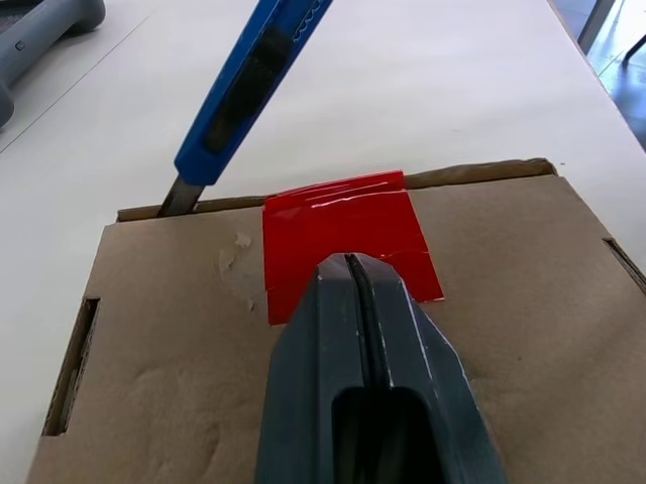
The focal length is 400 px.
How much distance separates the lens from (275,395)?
6.1 centimetres

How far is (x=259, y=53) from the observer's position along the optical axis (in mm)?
98

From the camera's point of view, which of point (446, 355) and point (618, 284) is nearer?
point (446, 355)

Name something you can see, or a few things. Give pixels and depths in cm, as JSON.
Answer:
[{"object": "red tape", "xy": [343, 237], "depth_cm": 11.5}]

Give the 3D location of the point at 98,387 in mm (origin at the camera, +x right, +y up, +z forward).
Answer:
(-52, -34, 91)

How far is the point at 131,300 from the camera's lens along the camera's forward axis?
0.352 ft

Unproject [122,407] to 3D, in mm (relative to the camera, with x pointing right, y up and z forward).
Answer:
(-45, -37, 89)

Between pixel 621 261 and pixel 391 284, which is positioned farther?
pixel 621 261

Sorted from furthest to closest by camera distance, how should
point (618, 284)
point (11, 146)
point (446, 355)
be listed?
point (11, 146)
point (618, 284)
point (446, 355)

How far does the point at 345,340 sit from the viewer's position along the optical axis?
0.063 m

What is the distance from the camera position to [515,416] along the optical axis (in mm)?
83

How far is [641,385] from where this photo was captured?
8.5cm

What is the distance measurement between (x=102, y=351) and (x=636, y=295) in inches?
5.29

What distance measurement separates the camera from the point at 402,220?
0.118 m

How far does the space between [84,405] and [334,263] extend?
65mm

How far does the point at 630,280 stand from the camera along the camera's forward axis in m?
0.101

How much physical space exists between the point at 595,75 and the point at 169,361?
347mm

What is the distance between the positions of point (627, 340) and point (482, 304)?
0.032 meters
